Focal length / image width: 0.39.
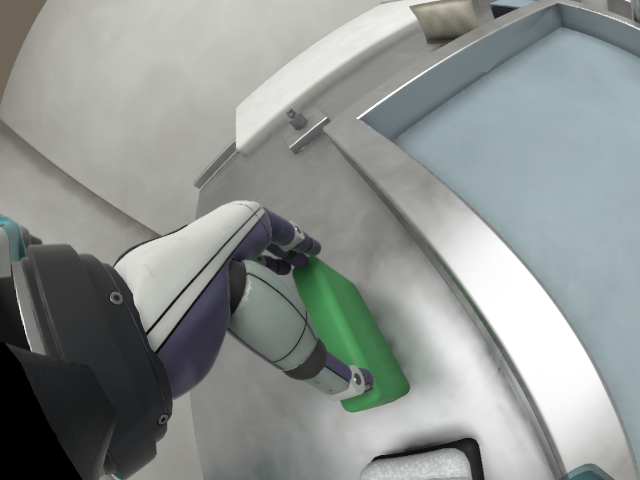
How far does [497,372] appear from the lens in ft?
0.50

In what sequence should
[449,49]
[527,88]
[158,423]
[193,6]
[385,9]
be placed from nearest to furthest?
1. [158,423]
2. [527,88]
3. [449,49]
4. [385,9]
5. [193,6]

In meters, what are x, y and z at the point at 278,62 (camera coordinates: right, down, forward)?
(-0.267, -1.141, 1.291)

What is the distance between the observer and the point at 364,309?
236mm

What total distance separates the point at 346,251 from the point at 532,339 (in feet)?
0.78

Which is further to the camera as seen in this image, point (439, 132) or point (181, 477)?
point (181, 477)

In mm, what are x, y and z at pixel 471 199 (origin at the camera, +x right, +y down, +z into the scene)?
(168, -45, 237)

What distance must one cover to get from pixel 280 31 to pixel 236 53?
0.31 m

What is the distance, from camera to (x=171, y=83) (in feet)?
3.77

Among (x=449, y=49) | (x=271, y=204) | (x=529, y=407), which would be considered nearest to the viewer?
(x=529, y=407)

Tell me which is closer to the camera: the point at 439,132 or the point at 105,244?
the point at 439,132

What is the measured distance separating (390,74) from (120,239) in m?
2.13

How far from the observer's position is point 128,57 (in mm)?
902

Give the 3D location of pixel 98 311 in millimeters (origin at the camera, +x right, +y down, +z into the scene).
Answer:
(-42, 13, 32)

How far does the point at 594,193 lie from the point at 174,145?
193.7 centimetres

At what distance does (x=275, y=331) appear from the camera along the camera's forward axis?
0.08 m

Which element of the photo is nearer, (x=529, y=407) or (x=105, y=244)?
(x=529, y=407)

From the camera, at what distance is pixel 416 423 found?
0.17 meters

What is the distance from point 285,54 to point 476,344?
1720mm

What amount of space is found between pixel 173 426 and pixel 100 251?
132.2 cm

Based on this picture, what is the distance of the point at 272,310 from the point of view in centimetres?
8.1

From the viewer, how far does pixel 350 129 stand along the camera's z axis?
0.31 m

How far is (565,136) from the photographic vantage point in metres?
0.18
